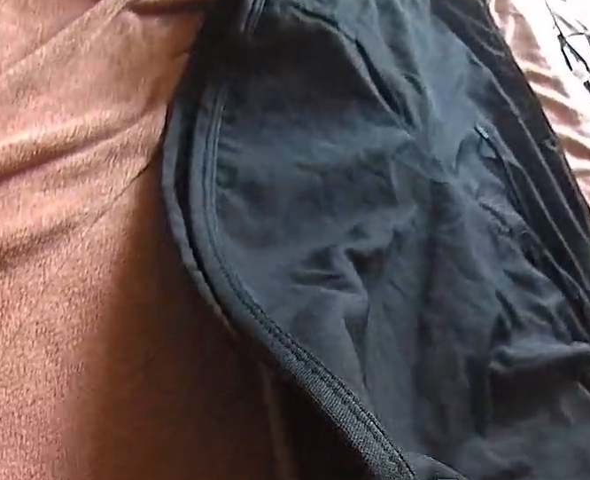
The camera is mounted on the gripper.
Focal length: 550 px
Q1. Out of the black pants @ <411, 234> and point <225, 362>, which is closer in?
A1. point <225, 362>

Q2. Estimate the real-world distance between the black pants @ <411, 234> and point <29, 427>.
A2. 0.195 metres

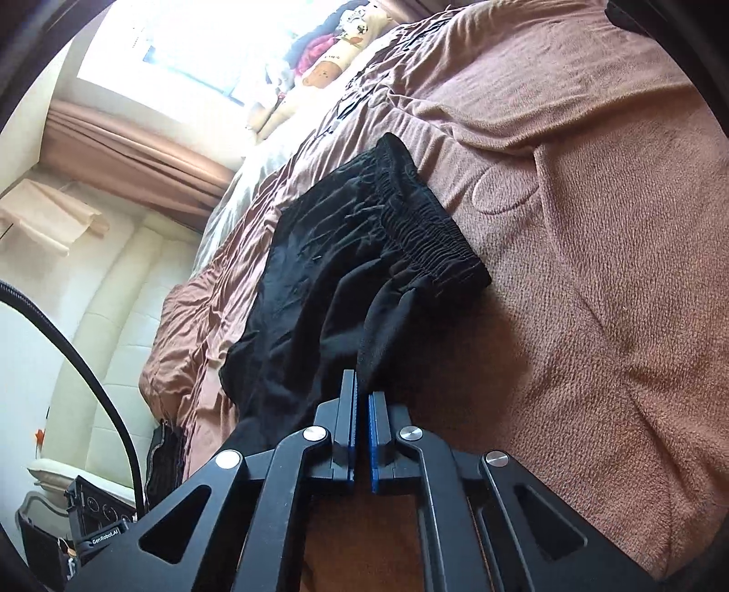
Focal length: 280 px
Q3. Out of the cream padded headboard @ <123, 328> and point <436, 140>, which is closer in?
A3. point <436, 140>

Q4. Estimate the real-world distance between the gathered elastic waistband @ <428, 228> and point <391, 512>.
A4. 0.177 metres

